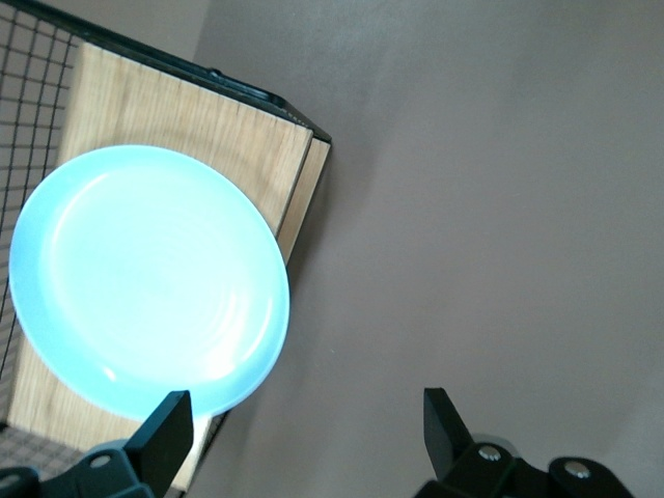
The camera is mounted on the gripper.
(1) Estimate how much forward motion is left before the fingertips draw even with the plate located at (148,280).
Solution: 108 mm
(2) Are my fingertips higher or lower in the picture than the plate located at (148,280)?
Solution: lower
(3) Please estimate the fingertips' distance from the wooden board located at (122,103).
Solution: 211 mm
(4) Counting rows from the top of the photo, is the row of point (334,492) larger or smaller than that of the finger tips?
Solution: larger
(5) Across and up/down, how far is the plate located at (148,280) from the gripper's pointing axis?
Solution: left: 112 mm, up: 28 mm
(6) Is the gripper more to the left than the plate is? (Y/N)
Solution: N
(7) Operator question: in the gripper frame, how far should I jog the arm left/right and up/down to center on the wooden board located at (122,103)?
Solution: left: 120 mm, up: 141 mm
